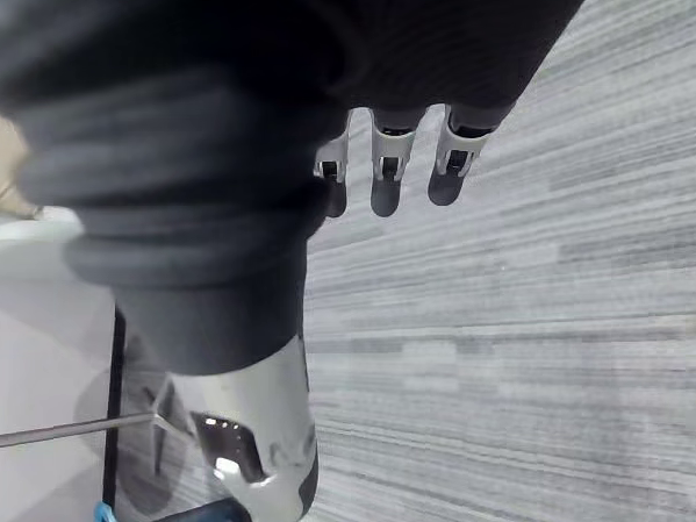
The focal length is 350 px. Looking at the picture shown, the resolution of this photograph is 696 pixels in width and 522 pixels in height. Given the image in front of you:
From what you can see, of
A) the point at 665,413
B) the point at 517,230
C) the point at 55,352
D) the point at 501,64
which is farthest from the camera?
the point at 55,352

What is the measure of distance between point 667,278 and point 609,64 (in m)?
0.31

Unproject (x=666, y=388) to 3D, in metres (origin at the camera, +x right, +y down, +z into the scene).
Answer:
(0.393, 0.158, 0.432)

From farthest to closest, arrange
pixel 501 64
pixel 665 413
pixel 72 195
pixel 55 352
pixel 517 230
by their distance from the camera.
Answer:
pixel 55 352
pixel 517 230
pixel 665 413
pixel 501 64
pixel 72 195

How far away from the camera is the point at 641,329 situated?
1.493ft

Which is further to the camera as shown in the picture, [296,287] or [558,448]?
[558,448]

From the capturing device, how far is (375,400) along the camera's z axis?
2.297 feet

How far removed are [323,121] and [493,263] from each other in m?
0.58

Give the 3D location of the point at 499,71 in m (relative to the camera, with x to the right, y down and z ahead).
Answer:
(0.029, -0.036, 0.069)

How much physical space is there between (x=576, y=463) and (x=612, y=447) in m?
0.05

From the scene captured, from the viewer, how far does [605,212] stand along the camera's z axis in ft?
1.63

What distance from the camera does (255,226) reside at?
0.05 m

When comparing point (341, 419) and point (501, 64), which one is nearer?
point (501, 64)

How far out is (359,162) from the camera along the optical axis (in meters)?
0.80

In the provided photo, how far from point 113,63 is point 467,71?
57 mm

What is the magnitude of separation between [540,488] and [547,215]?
0.40m

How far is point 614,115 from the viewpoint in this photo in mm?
506

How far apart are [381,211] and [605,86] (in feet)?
1.71

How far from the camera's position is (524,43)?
0.06 metres

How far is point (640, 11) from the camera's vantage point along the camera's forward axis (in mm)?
500

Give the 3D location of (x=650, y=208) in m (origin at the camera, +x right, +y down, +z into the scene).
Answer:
(0.392, -0.068, 0.466)

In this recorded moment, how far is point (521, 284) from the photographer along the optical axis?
55.3 cm

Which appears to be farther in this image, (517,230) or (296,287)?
(517,230)
